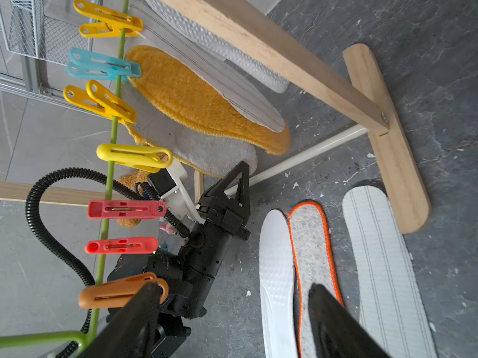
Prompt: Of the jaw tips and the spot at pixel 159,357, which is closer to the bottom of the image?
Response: the spot at pixel 159,357

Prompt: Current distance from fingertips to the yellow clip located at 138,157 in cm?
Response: around 13.6 cm

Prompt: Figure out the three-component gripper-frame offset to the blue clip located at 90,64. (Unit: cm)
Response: 12.1 cm to the left / 7.6 cm up / 13.5 cm forward

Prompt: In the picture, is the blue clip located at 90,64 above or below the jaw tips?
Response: above

